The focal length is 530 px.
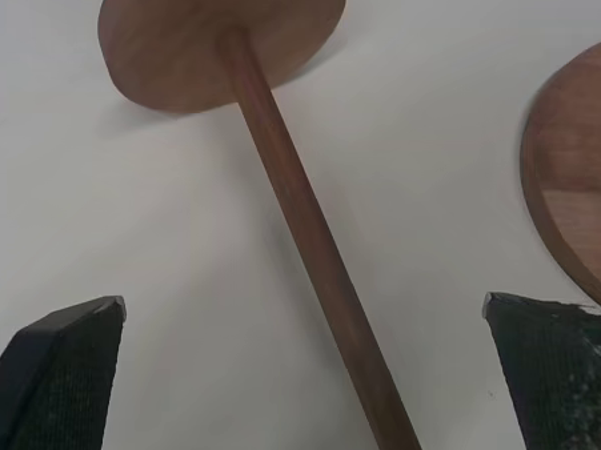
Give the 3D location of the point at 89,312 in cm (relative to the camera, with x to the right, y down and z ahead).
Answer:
(-3.4, 1.4, 8.3)

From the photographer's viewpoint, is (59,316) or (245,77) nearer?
(59,316)

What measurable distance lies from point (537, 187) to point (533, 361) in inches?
6.00

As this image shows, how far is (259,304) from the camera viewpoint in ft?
0.648

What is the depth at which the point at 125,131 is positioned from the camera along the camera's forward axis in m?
0.243

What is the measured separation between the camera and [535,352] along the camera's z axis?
0.086 metres

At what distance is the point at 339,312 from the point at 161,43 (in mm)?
113

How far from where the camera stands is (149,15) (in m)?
0.176

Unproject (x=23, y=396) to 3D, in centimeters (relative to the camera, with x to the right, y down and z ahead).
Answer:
(-3.3, 2.1, 6.0)

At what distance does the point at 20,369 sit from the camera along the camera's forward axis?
0.063 metres

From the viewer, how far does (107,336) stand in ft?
0.292

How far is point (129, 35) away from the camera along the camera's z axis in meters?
0.181

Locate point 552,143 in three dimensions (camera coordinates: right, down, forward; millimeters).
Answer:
(105, -34, 230)

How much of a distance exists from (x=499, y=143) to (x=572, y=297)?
74mm

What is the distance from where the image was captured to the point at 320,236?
6.98 inches

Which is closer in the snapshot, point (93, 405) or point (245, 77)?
point (93, 405)

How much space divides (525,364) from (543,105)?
0.590 ft

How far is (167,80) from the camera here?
0.206 m

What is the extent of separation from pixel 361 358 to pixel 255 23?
125 mm

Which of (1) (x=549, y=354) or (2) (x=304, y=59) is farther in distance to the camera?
(2) (x=304, y=59)

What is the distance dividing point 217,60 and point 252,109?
2.6 cm
